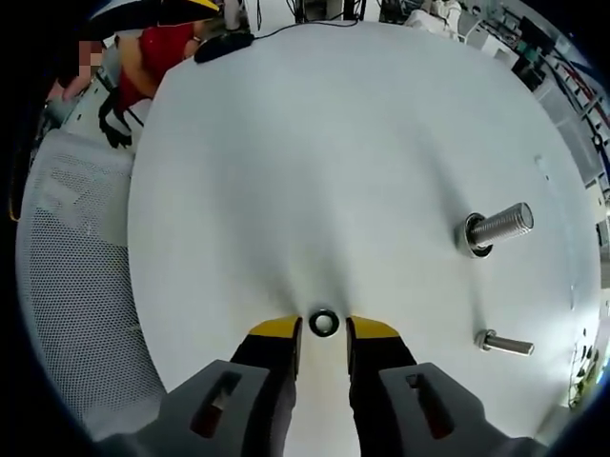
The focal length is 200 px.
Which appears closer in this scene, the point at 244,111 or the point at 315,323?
the point at 315,323

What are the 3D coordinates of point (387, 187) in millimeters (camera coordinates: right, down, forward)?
(57, -35, 147)

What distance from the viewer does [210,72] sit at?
20.6 centimetres

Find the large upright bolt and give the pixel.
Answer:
(498, 228)

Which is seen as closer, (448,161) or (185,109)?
(448,161)

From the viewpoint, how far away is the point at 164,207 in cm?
14.9

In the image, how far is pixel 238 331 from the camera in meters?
0.123

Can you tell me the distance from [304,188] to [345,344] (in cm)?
11.5

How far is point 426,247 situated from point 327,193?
0.085 m

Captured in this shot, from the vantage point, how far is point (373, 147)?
157mm

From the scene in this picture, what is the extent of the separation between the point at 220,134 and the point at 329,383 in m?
0.231

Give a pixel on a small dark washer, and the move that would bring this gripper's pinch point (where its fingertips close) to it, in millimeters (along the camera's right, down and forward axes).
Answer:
[324, 323], offset (3, -1, -1)

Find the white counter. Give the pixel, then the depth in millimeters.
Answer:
(285, 142), 159 millimeters

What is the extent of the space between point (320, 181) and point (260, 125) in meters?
0.084

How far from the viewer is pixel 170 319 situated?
125 millimetres

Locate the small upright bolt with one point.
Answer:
(505, 343)

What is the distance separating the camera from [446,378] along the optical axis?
45 mm

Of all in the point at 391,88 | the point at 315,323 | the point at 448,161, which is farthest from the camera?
the point at 391,88

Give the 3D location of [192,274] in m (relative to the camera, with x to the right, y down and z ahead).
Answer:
(-0.094, 0.033, 0.134)

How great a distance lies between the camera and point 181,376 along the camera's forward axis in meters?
0.112

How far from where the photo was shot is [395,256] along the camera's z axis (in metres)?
0.134
